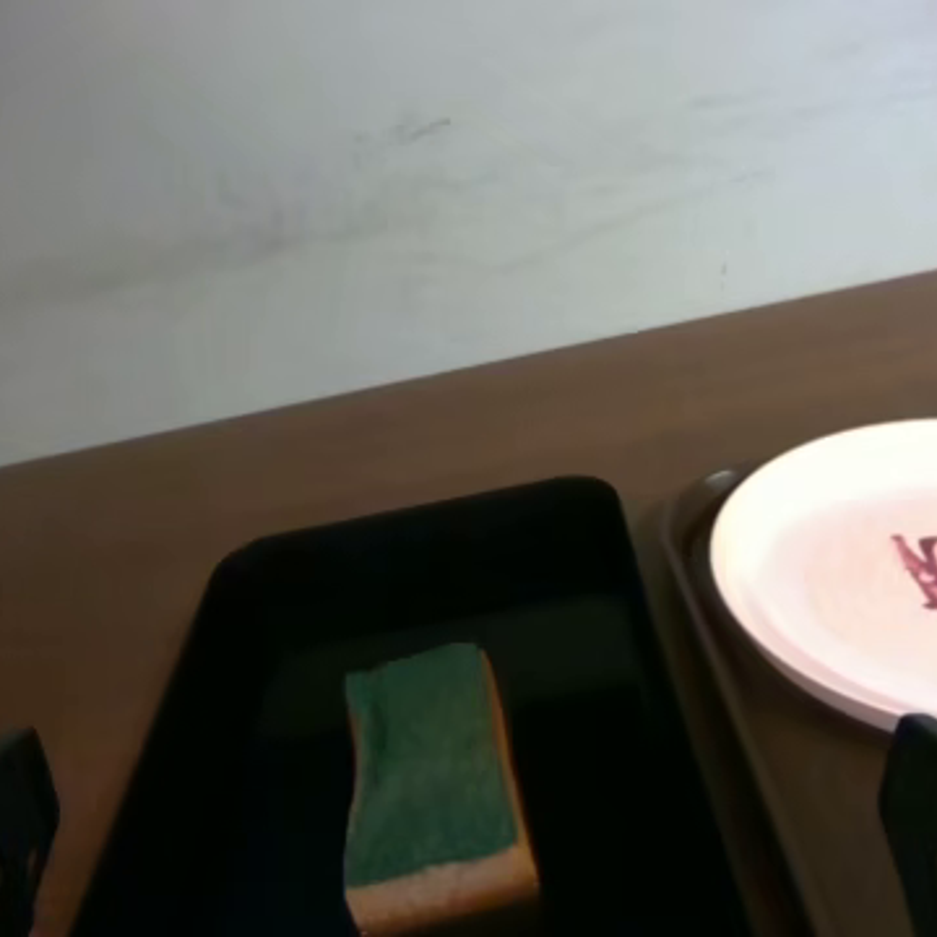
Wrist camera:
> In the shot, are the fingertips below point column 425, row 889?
No.
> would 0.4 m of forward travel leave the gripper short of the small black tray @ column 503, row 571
No.
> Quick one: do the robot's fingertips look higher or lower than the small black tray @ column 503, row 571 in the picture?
Lower.
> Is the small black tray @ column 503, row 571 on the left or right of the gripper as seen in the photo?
Right.
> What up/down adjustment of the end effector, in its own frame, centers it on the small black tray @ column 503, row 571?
0.143 m down.
